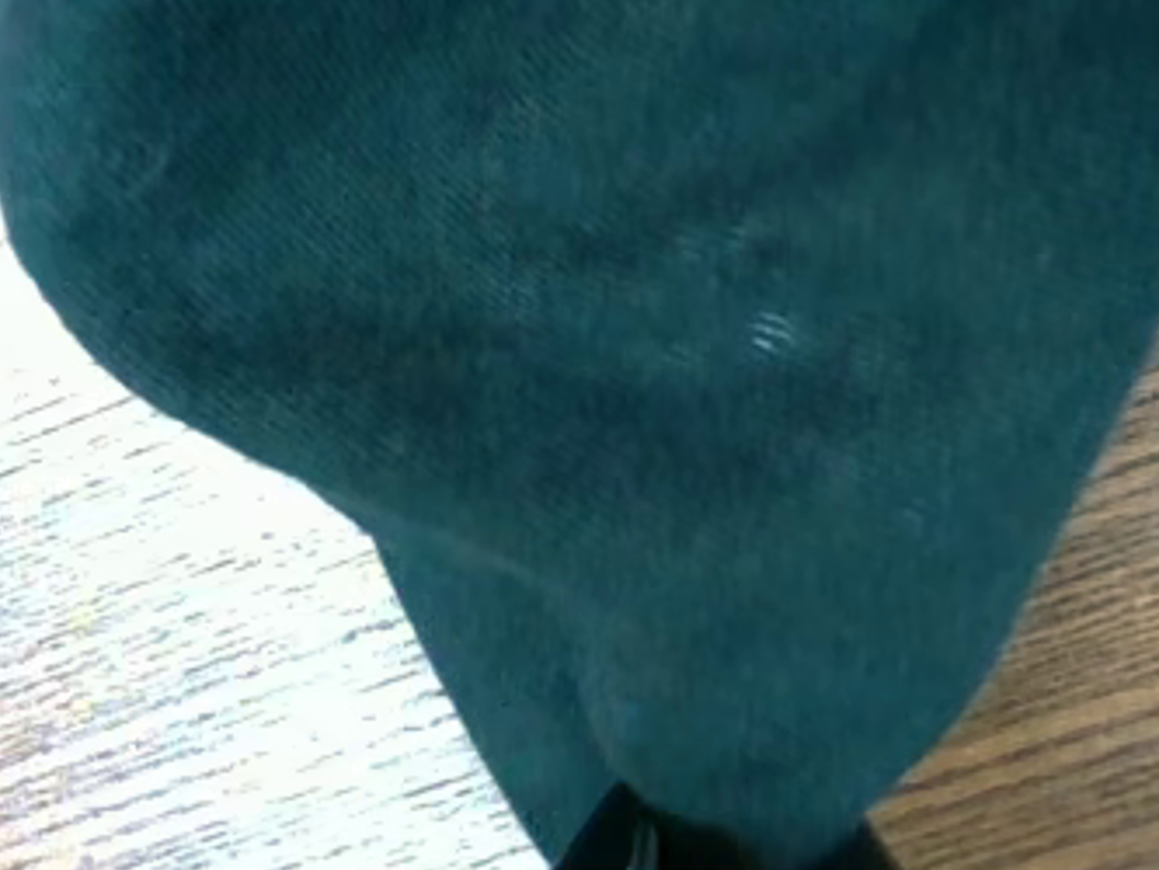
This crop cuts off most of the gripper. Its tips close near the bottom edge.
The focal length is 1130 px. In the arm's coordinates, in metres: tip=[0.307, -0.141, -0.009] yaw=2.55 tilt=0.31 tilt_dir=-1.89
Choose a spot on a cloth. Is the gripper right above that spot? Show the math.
Cloth: at (610, 158)
Going straight down, the gripper lands at: (725, 835)
Error right in the image ≈ -0.007 m
Error up in the image ≈ 0.055 m
Image right, in the arm's axes = (cos(yaw), sin(yaw)) = (cos(2.55), sin(2.55)) = (-0.830, 0.558)
Image up, in the arm's axes = (-sin(yaw), cos(yaw)) = (-0.558, -0.830)
Move = error right × image right + error up × image up = -0.007 × (-0.830, 0.558) + 0.055 × (-0.558, -0.830) = (-0.025, -0.050) m
New position = tip + move = (0.307, -0.141) + (-0.025, -0.050) = (0.282, -0.191) m
Length of the move = √((-0.025)² + (-0.050)²) = 0.056 m
Lined up (within 0.02 m)? 0.056 ≥ 0.02, so no
